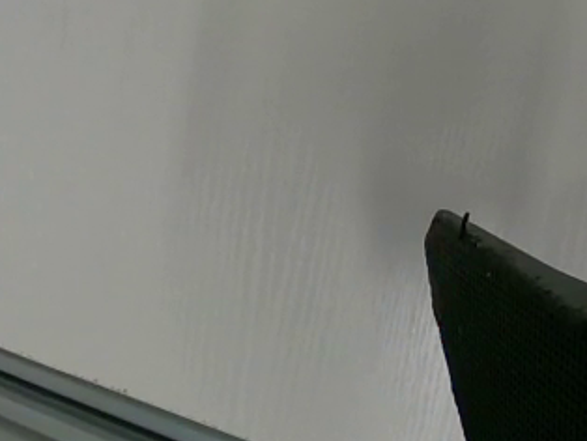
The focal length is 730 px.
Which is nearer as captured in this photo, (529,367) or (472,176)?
(529,367)

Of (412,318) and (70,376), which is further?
(70,376)

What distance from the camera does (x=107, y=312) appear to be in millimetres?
376

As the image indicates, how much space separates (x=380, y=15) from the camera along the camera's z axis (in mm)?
323

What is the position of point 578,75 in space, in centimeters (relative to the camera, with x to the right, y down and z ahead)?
(11.0, -5.7, 29.6)

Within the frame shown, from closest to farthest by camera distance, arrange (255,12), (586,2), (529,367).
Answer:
(529,367), (586,2), (255,12)

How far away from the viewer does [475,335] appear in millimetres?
124

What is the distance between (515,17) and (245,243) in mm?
152

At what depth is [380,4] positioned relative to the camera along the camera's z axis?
323 millimetres

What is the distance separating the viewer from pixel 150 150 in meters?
0.36

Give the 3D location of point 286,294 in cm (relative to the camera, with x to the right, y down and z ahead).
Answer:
(-0.4, 3.4, 34.1)

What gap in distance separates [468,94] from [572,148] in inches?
1.80

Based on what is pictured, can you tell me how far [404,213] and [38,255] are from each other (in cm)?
20.2

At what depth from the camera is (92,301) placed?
0.38 metres

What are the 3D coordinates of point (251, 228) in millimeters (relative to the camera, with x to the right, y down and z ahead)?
(-21, 4, 346)

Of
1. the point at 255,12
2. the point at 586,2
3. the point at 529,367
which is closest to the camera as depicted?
the point at 529,367

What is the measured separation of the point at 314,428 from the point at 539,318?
0.816ft

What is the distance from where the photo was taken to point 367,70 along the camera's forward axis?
0.33m

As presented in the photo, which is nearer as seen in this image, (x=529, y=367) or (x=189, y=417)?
(x=529, y=367)

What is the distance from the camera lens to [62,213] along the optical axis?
386mm

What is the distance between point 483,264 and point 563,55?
0.21 meters

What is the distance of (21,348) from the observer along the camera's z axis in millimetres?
397

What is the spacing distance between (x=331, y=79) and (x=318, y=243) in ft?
0.24
